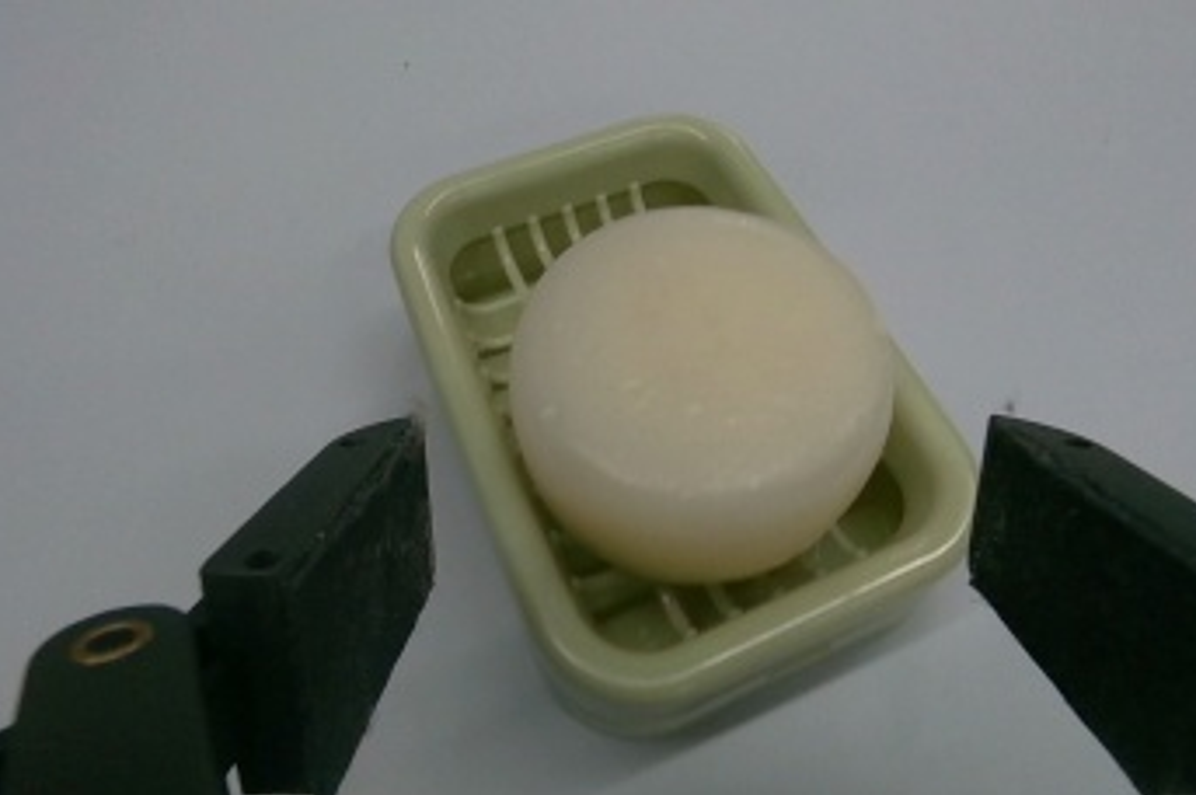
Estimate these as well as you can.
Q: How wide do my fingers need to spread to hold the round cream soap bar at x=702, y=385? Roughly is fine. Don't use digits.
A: Three inches.
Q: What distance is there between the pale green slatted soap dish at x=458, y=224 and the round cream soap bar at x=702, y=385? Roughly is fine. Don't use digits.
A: Three inches.
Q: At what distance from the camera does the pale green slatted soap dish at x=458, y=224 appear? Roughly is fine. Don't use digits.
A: Seven inches.
